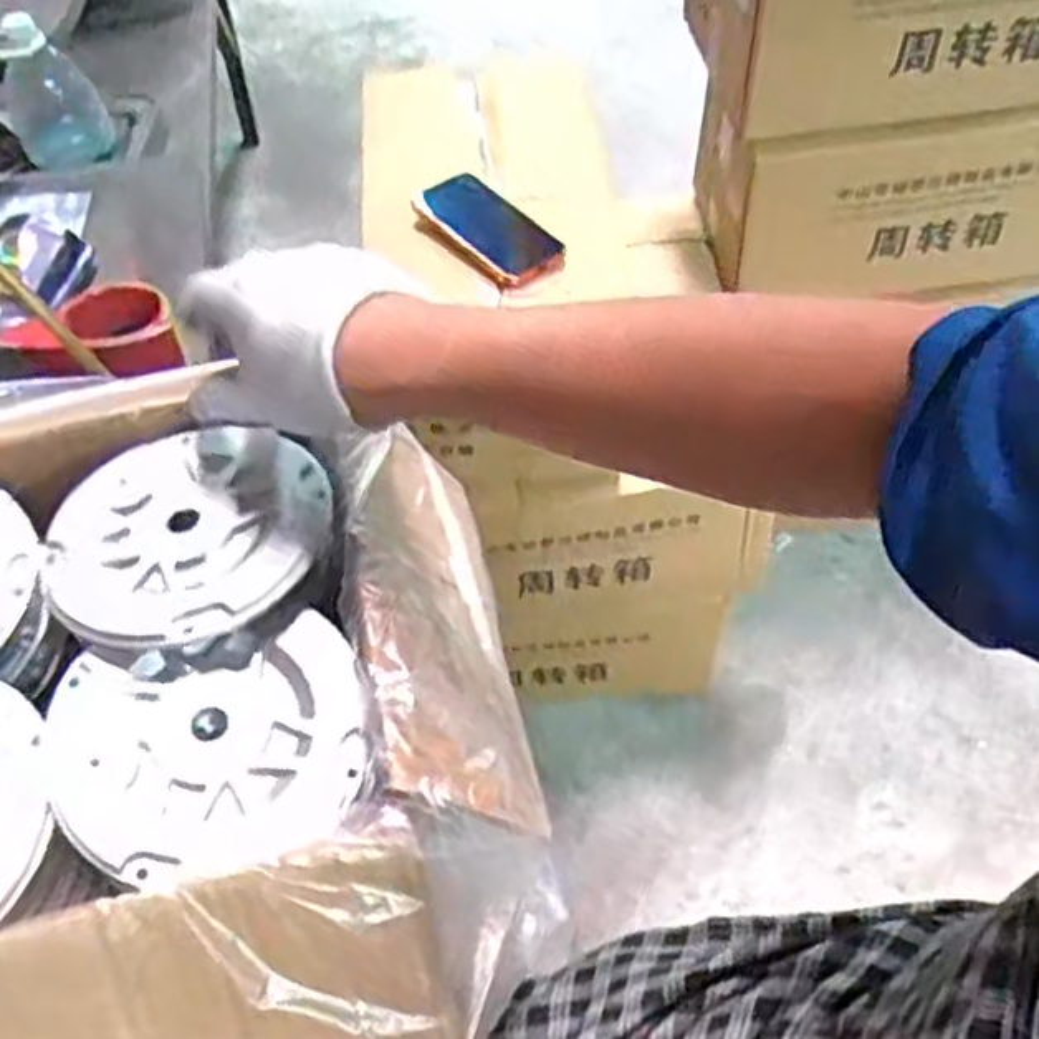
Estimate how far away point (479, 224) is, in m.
0.99
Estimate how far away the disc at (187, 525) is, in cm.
51.1
